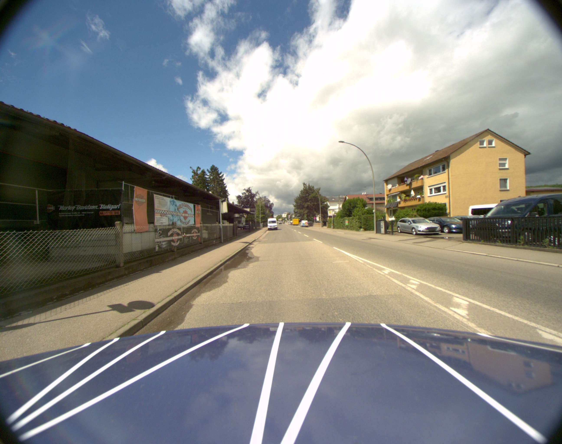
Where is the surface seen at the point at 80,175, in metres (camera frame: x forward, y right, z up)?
(9.68, -9.89, 2.36)

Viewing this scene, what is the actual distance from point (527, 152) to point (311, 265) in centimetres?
3660

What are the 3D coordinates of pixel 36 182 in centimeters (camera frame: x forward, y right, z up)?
(817, -1014, 173)

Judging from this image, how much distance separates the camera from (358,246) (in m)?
12.5

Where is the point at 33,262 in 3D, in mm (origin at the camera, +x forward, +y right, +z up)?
(7459, -9387, -1460)

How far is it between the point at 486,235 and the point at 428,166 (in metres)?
23.3

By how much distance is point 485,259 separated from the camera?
779cm

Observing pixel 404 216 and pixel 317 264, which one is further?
pixel 404 216

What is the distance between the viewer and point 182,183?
12.3 meters

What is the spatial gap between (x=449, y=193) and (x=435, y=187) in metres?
2.72

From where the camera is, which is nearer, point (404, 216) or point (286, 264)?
point (286, 264)

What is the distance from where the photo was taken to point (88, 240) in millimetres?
6808

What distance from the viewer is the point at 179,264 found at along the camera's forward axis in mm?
7809

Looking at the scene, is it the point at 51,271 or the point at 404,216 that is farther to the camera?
the point at 404,216

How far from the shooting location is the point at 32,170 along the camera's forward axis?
798 cm

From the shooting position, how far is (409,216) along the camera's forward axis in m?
29.6

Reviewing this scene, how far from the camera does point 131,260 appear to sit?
7.38 m

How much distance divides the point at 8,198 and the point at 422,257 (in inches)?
652

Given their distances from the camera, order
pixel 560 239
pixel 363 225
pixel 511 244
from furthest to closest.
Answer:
pixel 363 225
pixel 511 244
pixel 560 239

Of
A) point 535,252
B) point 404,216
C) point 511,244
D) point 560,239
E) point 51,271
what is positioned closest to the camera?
point 51,271

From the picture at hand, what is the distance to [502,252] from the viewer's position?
8.61 m

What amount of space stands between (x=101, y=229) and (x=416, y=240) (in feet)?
58.3

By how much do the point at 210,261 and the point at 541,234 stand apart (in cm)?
1360
